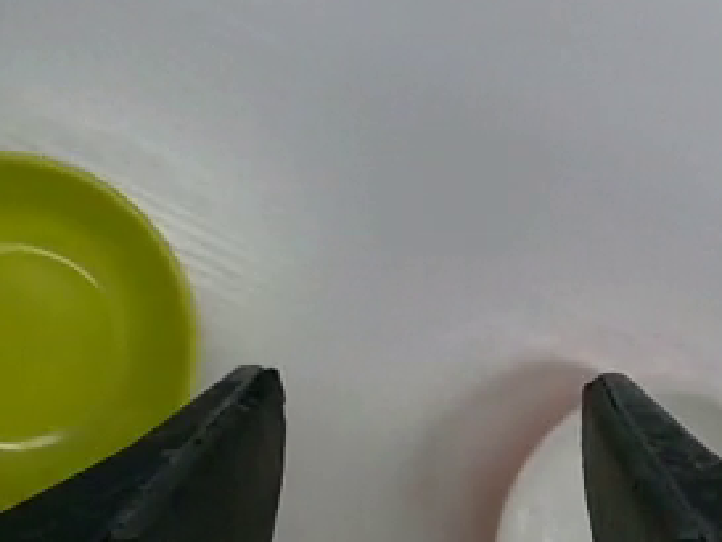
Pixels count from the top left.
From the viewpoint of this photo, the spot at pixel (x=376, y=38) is 0.371 metres away.
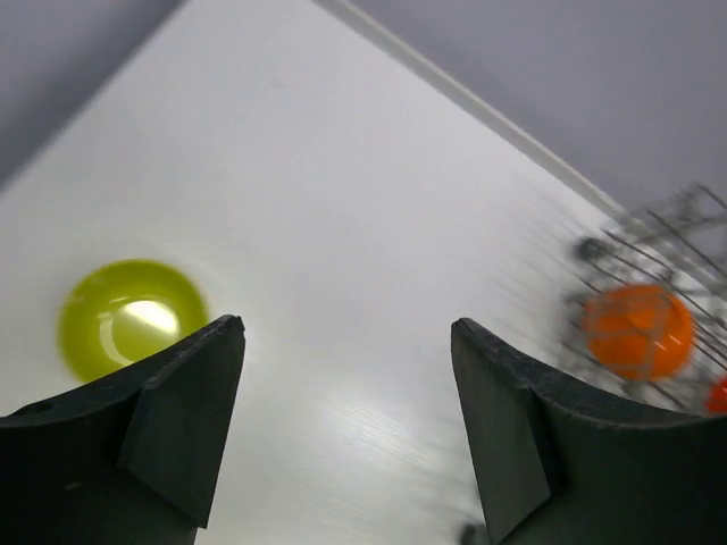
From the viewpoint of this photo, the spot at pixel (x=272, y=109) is 0.488 metres away.
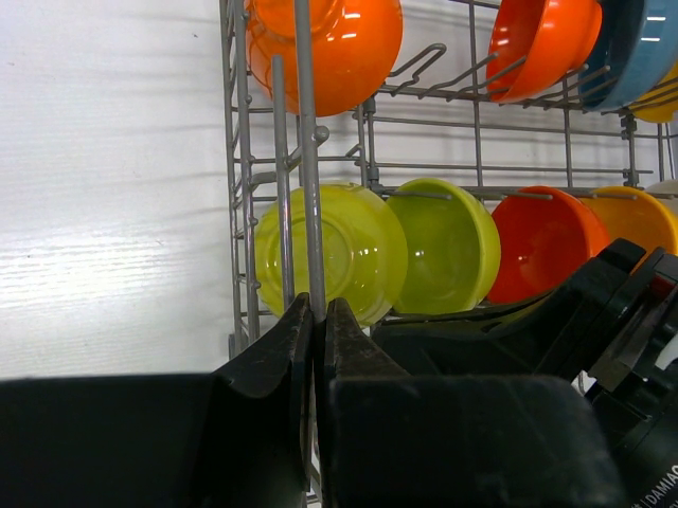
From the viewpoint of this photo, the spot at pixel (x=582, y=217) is 0.280 metres away.
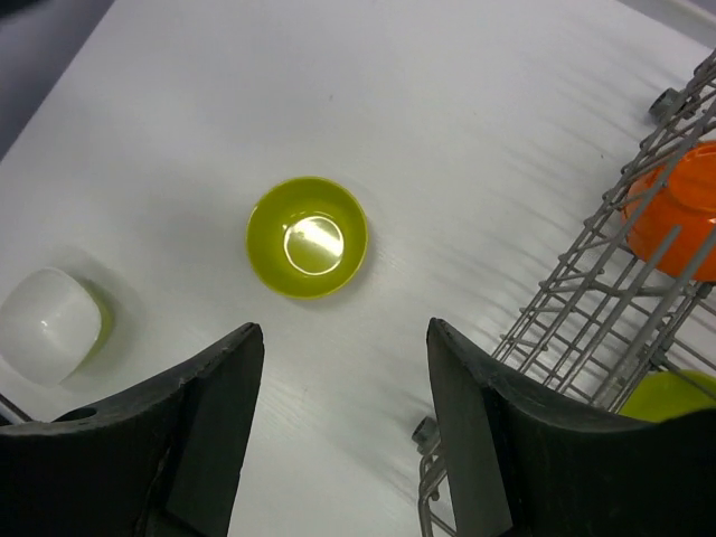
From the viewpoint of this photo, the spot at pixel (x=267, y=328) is 0.438 metres away.
